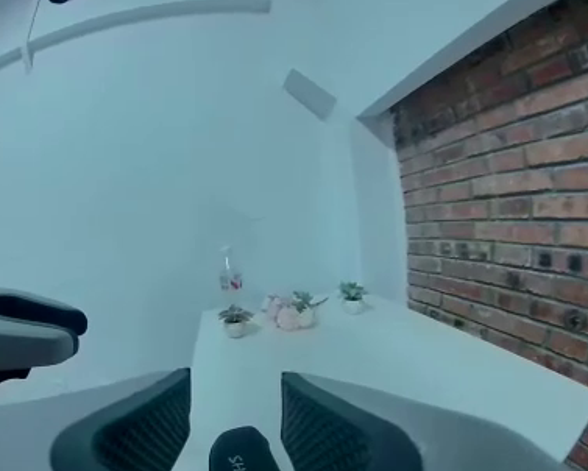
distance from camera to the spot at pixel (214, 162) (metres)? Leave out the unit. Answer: 0.871
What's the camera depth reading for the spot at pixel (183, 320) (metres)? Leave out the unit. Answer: 0.813
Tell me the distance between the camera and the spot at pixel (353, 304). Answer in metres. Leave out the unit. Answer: 0.656
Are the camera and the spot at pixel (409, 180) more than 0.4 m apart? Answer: yep
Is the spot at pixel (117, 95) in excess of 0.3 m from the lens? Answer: yep
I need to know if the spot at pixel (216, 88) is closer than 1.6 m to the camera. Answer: yep
